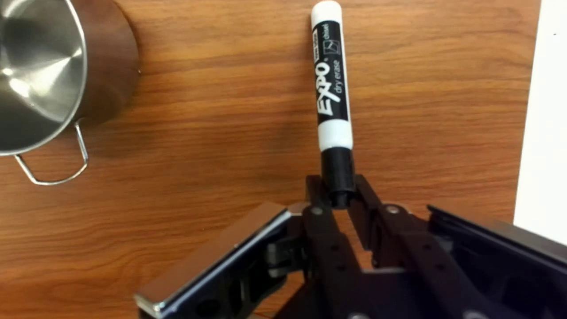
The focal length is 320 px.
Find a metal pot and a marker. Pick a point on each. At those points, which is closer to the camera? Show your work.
Metal pot: at (69, 74), depth ≈ 21.4 cm
Marker: at (331, 87), depth ≈ 16.8 cm
Compare the depths: 16.8 < 21.4
Closer to the camera: marker
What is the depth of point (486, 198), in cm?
24.7
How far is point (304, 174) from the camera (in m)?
0.237
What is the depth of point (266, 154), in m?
0.232
